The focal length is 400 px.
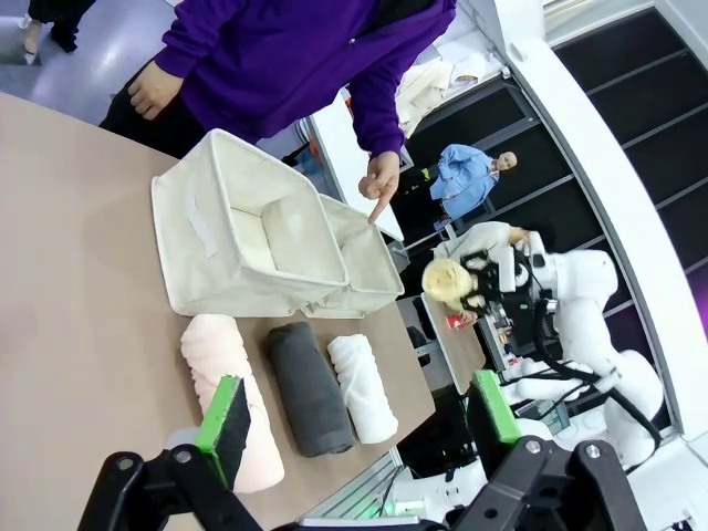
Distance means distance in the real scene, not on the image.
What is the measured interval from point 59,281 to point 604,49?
5379 mm

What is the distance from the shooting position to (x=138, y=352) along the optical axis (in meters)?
0.406

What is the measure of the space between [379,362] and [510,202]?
3.728m

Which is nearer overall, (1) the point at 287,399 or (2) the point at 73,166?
(2) the point at 73,166

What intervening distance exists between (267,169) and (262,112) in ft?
0.770

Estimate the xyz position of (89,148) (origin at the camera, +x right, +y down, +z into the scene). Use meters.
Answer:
(-0.357, -0.167, 0.441)

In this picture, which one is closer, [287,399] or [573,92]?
[287,399]

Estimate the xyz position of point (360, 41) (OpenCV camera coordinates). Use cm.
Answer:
(1.3, -44.6, 68.7)

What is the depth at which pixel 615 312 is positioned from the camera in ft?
11.713

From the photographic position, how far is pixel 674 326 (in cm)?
318.0

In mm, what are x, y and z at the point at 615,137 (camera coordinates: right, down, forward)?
(2891, -1480, 3575)

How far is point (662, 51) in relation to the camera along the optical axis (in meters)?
3.256

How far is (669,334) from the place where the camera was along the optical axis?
3.199 meters

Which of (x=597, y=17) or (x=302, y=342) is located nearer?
(x=302, y=342)

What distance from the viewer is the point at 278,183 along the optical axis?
2.214ft

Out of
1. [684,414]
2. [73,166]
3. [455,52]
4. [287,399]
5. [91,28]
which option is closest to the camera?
[73,166]

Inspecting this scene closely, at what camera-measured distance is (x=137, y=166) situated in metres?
0.521

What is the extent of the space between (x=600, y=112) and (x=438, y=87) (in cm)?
267.9

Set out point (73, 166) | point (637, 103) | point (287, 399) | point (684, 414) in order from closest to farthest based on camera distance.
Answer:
point (73, 166), point (287, 399), point (684, 414), point (637, 103)

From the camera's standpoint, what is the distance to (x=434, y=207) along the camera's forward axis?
299.8 cm

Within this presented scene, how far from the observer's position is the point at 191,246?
1.607ft

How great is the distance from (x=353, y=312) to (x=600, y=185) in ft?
12.820

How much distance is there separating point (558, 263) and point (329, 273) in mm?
423
